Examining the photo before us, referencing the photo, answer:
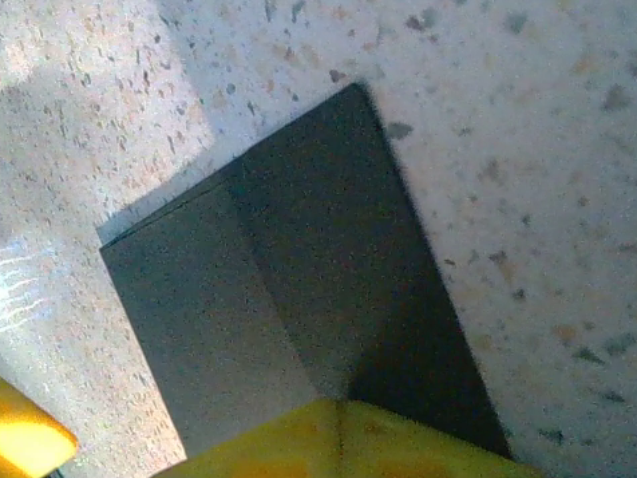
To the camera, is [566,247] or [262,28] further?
[262,28]

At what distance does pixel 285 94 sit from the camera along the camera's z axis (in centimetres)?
7.7

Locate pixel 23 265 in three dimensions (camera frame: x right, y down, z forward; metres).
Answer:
(-0.151, 0.014, 0.271)

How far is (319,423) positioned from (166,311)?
0.072 meters

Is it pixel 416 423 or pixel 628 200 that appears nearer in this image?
pixel 628 200

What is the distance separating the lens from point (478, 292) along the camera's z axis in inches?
2.47

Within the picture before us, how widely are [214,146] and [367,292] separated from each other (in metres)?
0.041

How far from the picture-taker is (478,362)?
0.066 m

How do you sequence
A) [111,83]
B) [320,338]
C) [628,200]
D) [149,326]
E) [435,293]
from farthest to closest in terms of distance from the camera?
[149,326] > [111,83] > [320,338] > [435,293] > [628,200]

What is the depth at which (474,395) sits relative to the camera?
0.226 feet

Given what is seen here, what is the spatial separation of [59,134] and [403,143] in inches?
5.15

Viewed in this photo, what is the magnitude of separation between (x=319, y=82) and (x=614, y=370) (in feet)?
0.163

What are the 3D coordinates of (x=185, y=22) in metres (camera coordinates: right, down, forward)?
(-0.023, -0.037, 0.089)

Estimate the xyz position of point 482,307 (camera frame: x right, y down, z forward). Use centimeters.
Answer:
(2.0, 0.8, 6.3)

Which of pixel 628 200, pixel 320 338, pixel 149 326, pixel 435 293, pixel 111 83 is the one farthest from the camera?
pixel 149 326

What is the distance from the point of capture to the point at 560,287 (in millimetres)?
55

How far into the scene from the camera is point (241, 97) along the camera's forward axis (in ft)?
0.279

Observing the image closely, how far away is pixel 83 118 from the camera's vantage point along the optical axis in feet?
0.459

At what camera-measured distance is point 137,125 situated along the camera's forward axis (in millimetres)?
117

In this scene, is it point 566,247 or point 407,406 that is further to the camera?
point 407,406

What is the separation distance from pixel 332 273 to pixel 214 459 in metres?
0.031

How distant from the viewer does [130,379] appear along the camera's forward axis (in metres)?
0.194

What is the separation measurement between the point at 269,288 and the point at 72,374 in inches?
8.76
